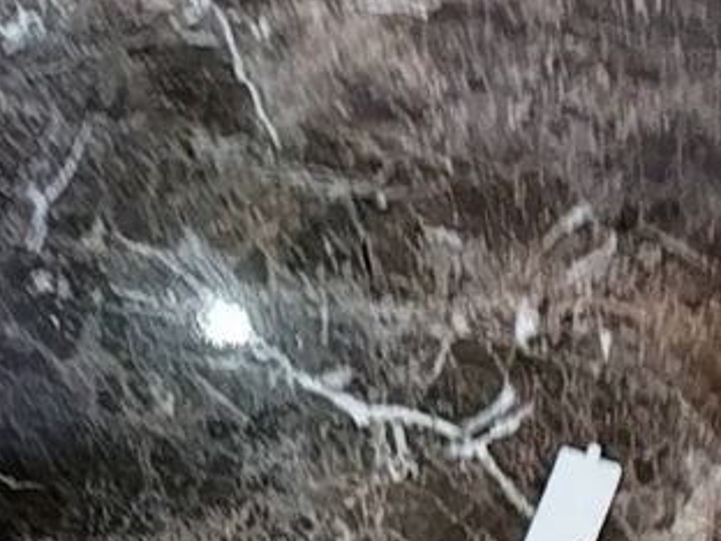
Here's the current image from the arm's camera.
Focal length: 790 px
more remote of point (x=585, y=491) and point (x=359, y=169): point (x=359, y=169)
distance from point (x=414, y=213) to point (x=585, y=195) (centimeters): 6.8
Distance (point (x=643, y=128), point (x=585, y=491)) (centimeters): 13.8
point (x=643, y=128) depth estimate (centimeters): 29.7
spatial distance point (x=359, y=169) to point (x=474, y=102) (centimeters): 5.5
point (x=414, y=213) range from camera (centimeters): 31.5
sensor-to-point (x=585, y=195) distance (centimeters): 29.7
